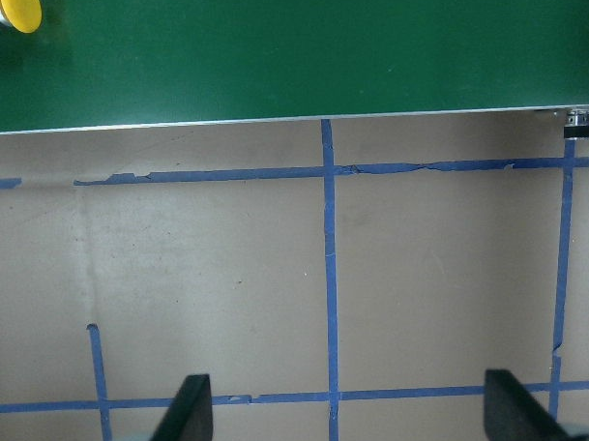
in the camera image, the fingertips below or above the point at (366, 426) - Above
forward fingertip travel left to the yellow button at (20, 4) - 0.187 m
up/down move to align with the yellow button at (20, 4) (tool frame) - Up: 0.196 m
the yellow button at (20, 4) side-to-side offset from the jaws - Left: 0.225 m
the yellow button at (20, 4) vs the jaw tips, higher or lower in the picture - Higher
